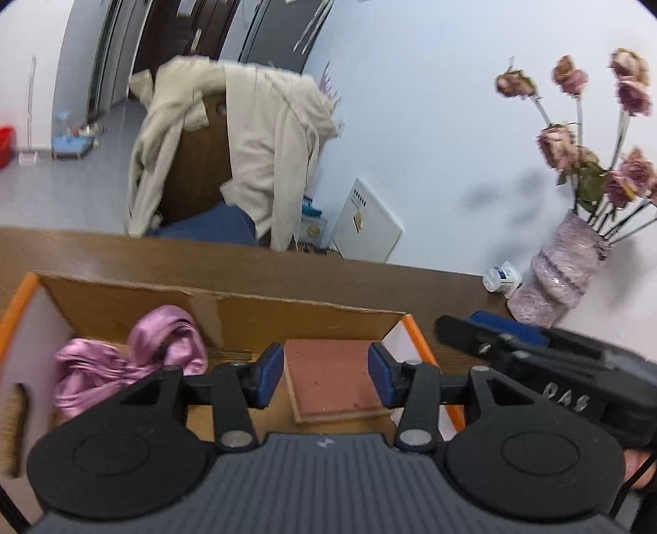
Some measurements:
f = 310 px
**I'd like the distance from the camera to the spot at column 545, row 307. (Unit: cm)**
47.5 cm

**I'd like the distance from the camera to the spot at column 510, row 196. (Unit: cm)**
66.3 cm

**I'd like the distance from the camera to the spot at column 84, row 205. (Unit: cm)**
138.3 cm

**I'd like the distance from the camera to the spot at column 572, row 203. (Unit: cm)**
50.4 cm

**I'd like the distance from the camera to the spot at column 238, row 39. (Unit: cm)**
305.4 cm

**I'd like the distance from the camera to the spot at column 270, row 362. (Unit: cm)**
11.7 cm

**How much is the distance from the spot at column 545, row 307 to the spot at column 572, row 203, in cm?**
25.4 cm

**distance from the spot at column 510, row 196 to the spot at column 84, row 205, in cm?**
207.0 cm

